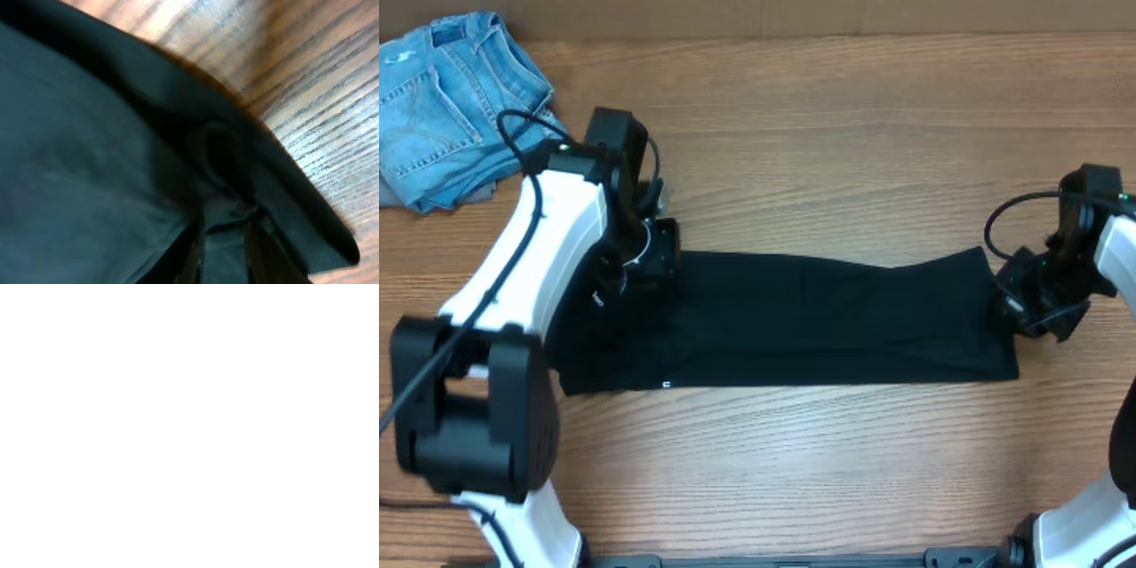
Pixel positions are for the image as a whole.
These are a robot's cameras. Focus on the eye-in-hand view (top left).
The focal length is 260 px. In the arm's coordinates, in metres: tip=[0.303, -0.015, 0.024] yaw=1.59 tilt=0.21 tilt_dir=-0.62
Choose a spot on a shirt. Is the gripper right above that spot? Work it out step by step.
Shirt: at (69, 159)
Spot straight below the gripper: (229, 190)
Error right in the picture ≈ -0.078 m
Error up in the picture ≈ 0.007 m
Picture right, in the arm's axes = (cos(yaw), sin(yaw)) = (cos(1.59), sin(1.59)) = (-0.019, 1.000)
Picture up, in the arm's axes = (-sin(yaw), cos(yaw)) = (-1.000, -0.019)
Move = error right * picture right + error up * picture up = -0.078 * (-0.019, 1.000) + 0.007 * (-1.000, -0.019) = (-0.006, -0.078) m
New position = tip + move = (0.303, -0.015) + (-0.006, -0.078) = (0.297, -0.093) m
Distance to move = sqrt((-0.006)^2 + (-0.078)^2) = 0.078 m
Lined up (within 0.02 m)? 0.078 >= 0.02, so no
